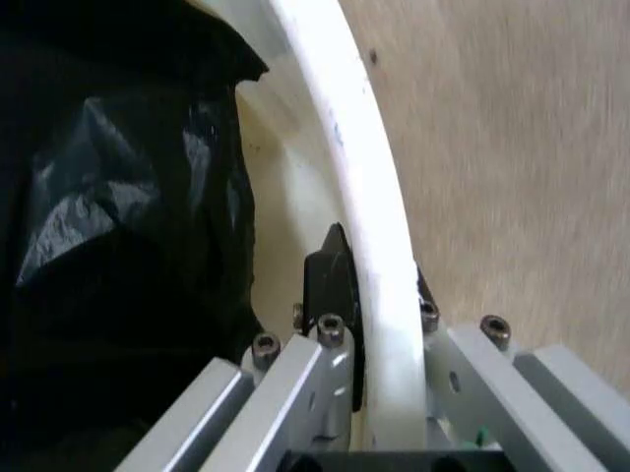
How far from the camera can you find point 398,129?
0.39 metres

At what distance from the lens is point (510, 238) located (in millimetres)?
364

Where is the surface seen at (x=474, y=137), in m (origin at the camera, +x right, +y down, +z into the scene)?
(0.190, -0.087, 0.370)

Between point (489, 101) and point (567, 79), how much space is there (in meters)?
0.08

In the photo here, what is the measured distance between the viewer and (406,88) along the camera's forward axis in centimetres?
38.2

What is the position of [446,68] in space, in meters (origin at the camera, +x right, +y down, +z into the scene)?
(0.158, -0.148, 0.372)

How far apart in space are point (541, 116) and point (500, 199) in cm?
8.1

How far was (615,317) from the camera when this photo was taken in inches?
13.56

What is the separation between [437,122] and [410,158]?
0.04 metres

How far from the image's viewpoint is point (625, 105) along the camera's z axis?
1.114ft

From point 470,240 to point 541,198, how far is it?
0.09 metres

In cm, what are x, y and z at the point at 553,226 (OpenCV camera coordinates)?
(27.3, -0.8, 35.5)

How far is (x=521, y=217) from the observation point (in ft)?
1.19

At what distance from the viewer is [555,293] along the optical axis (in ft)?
1.17

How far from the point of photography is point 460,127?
37.2 cm

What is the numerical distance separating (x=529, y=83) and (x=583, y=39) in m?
0.06

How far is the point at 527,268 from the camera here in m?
0.36
